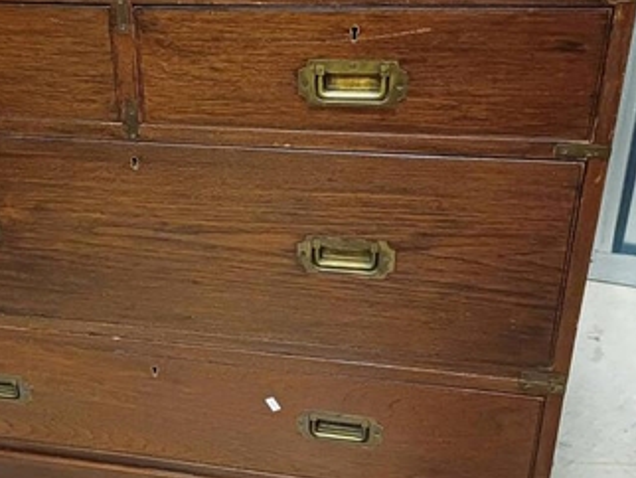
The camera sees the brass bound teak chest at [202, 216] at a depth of 1.8 metres.
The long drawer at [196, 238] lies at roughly 1.8 metres from the camera.
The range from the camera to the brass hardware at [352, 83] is 1.7 metres.
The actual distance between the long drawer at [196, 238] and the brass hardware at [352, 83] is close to 0.3 metres.
